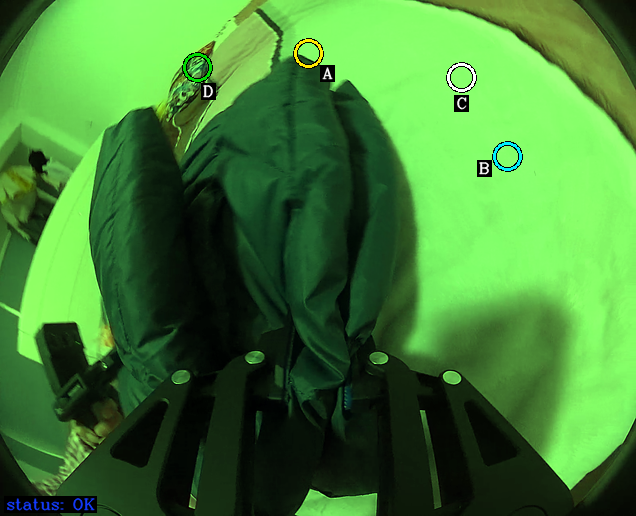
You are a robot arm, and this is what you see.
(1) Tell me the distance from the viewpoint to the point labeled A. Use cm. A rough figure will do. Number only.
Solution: 35
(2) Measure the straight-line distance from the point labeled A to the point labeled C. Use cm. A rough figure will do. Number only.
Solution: 34
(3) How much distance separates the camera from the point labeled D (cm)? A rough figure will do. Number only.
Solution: 83
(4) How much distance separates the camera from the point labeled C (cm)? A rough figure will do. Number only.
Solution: 14
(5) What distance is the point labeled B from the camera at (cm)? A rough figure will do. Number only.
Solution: 10
